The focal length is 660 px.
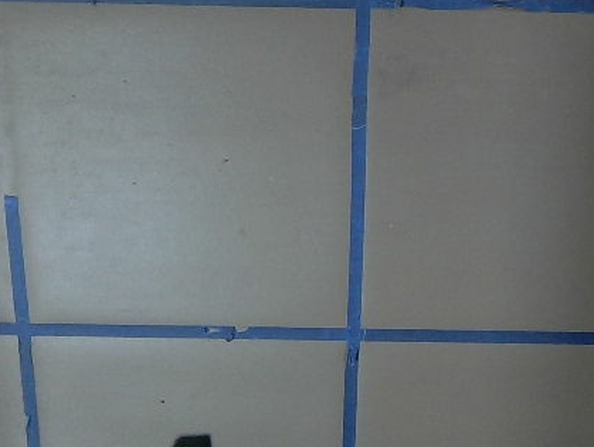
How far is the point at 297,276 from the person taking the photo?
0.487 meters

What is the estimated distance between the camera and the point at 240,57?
0.452 m

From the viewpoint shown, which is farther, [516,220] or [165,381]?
[165,381]

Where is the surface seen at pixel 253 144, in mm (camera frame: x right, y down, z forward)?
(-30, -56, 466)

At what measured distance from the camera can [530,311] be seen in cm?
47.8

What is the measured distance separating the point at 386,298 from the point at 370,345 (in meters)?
0.039

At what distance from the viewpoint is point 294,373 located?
1.659 ft

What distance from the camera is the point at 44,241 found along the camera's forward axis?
0.496m

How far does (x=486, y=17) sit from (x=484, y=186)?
116 millimetres

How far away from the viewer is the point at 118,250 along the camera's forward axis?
493mm

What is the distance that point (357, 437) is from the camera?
1.688 feet

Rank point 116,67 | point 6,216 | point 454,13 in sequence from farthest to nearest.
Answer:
point 6,216, point 116,67, point 454,13

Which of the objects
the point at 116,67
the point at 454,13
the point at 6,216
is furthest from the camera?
the point at 6,216

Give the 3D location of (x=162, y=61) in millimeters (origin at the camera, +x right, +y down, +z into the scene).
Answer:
(-91, -110, 457)

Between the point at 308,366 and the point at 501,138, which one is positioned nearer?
the point at 501,138

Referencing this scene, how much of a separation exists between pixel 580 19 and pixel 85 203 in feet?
1.204

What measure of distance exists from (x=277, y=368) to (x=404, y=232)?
0.143m

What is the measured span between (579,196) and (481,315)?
0.112 metres

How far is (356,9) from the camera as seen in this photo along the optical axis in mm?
438

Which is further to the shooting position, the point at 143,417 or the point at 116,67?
the point at 143,417

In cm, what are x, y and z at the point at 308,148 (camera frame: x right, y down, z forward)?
(0.8, -5.3, 46.3)

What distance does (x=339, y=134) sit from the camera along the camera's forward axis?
45.9 centimetres

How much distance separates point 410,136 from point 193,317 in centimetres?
20.8
